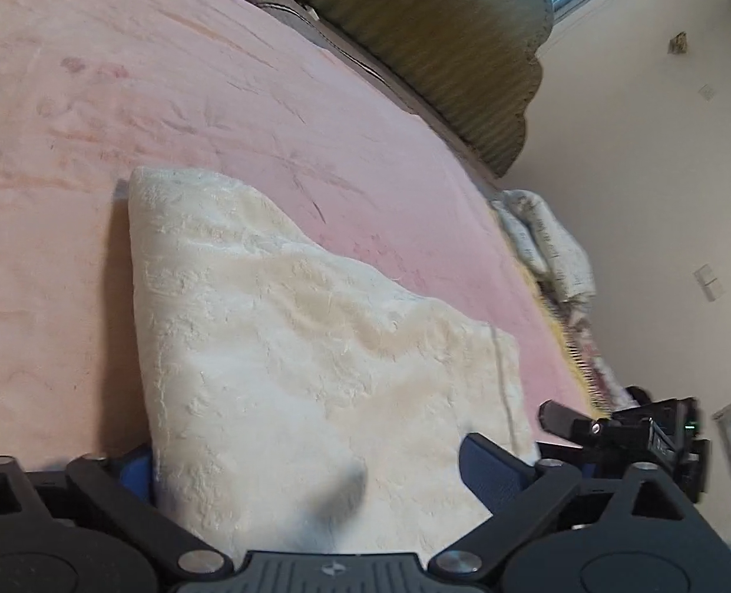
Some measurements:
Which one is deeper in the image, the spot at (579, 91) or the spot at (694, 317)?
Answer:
the spot at (579, 91)
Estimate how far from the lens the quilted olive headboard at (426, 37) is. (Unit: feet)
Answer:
4.9 ft
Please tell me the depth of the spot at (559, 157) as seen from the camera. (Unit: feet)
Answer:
7.4 ft
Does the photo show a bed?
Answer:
yes
